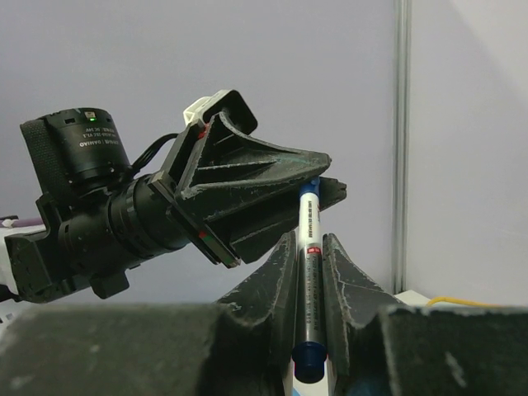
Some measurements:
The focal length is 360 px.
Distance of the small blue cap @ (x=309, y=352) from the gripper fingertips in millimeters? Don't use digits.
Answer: fifty-six millimetres
